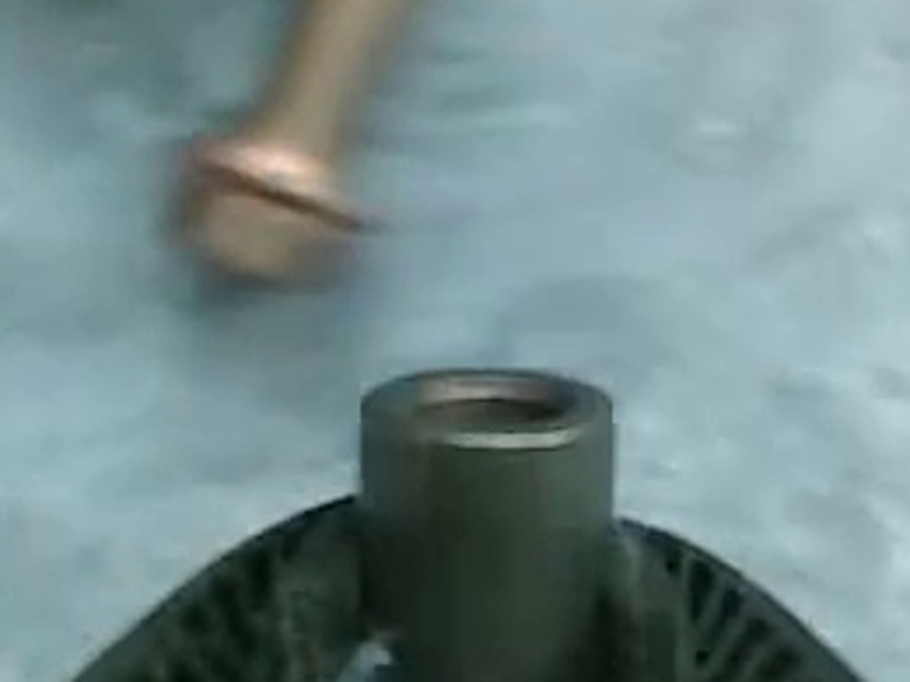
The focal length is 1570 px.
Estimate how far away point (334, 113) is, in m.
0.139
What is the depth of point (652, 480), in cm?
15.1
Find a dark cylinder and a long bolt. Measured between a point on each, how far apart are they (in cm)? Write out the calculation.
Dark cylinder: at (484, 466), depth ≈ 10.9 cm
Long bolt: at (267, 211), depth ≈ 13.5 cm
Difference in the image plane ≈ 2.7 cm
Depth difference = 13.5 - 10.9 = 2.6 cm
Straight-line distance = sqrt(difference in the image plane^2 + depth difference^2) = sqrt(2.7^2 + 2.6^2) = 3.7 cm
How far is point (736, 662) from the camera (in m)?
0.107
